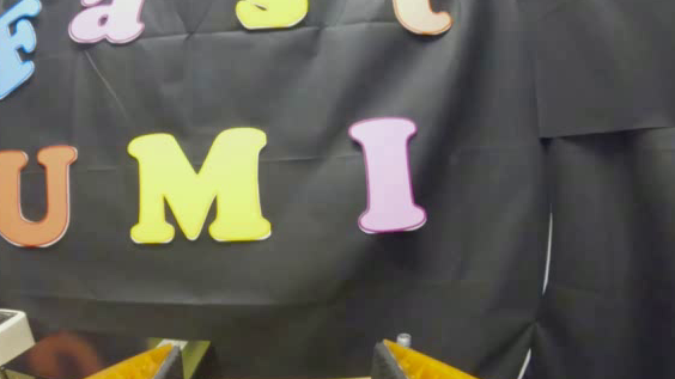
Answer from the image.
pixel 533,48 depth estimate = 0.902 metres.
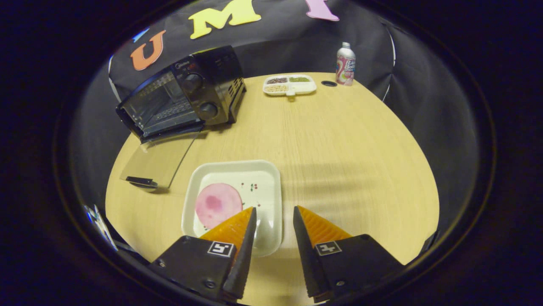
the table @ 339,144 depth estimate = 0.210 metres.
